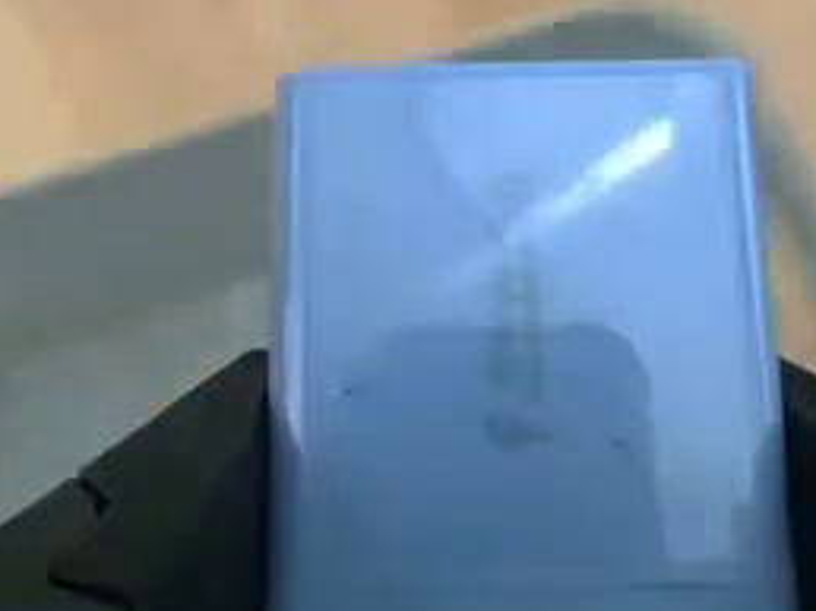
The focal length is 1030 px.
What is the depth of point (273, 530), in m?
0.082
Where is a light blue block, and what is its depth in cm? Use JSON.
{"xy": [532, 539], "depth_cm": 8.0}
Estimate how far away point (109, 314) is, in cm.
21.9
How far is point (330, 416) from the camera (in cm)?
8.3
